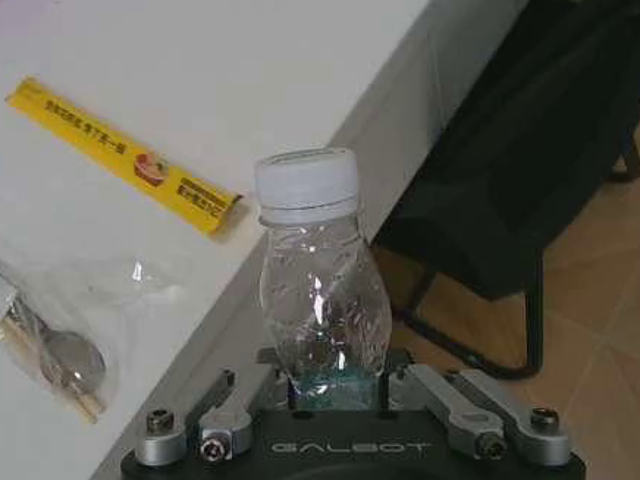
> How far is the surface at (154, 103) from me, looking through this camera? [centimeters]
41.8 cm
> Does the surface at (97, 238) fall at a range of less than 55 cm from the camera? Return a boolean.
true
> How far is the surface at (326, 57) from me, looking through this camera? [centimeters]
40.4 cm
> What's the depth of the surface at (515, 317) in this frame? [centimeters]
106.9 cm
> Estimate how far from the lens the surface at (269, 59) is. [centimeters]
41.3 cm
